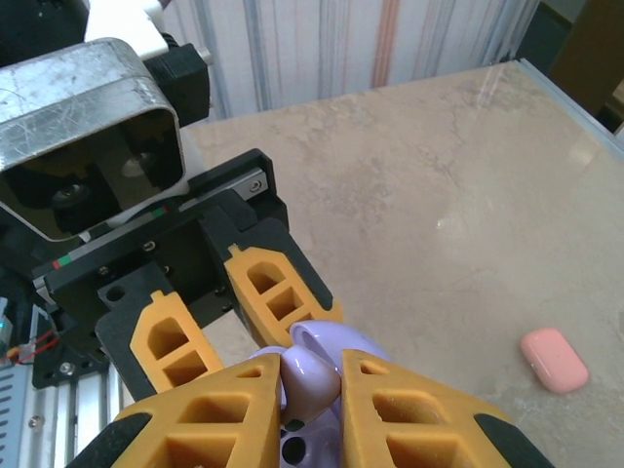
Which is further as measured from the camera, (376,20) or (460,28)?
(460,28)

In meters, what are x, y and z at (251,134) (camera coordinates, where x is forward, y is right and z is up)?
(0.590, -0.097, 0.153)

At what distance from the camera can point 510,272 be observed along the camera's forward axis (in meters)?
0.448

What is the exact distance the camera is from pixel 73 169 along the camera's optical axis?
8.5 cm

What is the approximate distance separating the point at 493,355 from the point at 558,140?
376 mm

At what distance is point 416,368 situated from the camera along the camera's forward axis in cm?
38.7

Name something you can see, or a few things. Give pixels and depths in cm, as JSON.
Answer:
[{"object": "pink case", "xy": [553, 360], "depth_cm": 37.0}]

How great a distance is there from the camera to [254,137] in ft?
1.916

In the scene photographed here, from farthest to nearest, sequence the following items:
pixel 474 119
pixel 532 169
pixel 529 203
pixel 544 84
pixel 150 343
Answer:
pixel 544 84
pixel 474 119
pixel 532 169
pixel 529 203
pixel 150 343

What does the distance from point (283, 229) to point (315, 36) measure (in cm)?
57.4

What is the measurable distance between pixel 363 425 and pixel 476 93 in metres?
0.699

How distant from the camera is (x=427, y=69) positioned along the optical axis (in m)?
0.736

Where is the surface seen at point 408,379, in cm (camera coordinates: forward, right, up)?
(7.6, 1.9, -2.9)

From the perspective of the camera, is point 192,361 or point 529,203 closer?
point 192,361

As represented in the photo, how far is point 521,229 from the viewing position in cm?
48.3

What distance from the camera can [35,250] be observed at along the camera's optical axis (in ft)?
1.048

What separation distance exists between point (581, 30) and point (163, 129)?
175.3 cm

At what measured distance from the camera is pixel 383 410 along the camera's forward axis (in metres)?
0.073
